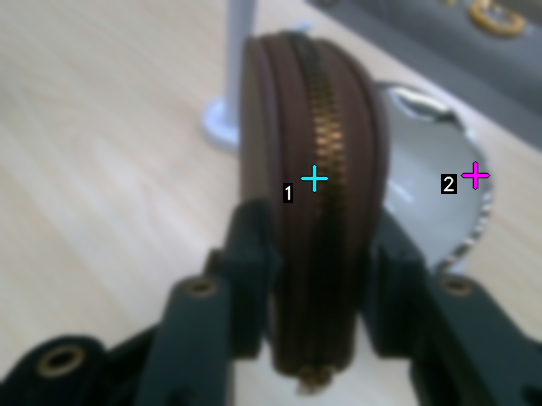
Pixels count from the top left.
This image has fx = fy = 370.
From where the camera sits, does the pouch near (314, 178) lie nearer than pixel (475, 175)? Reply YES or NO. YES
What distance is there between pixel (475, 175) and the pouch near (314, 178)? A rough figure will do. about 191 mm
